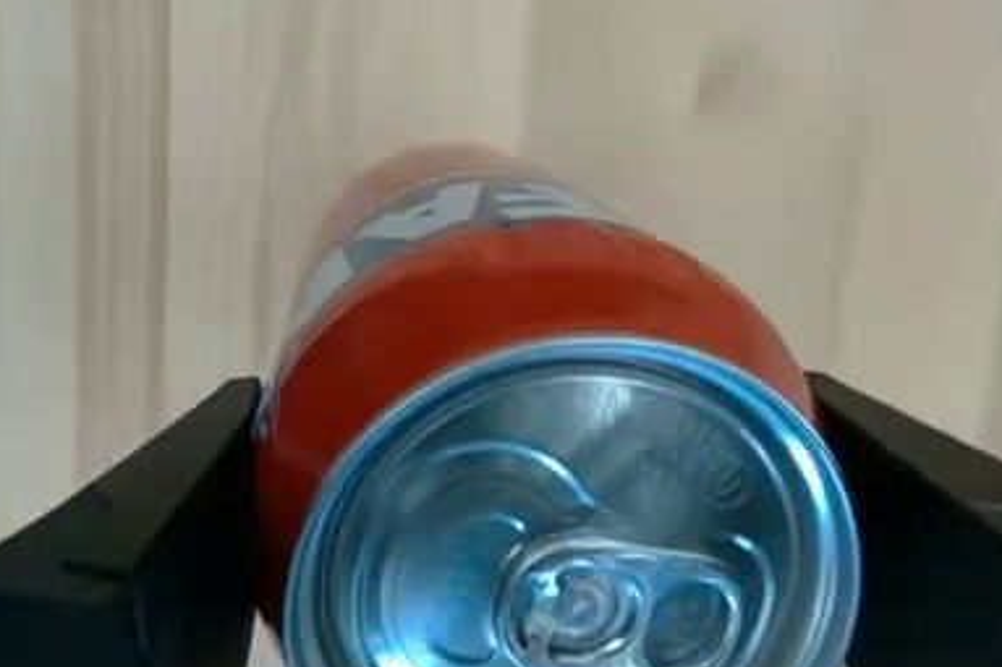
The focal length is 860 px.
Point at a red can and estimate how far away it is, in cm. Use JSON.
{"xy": [480, 265], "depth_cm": 8.2}
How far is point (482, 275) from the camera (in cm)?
8.1
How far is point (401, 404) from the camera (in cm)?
7.3
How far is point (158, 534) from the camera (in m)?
0.07
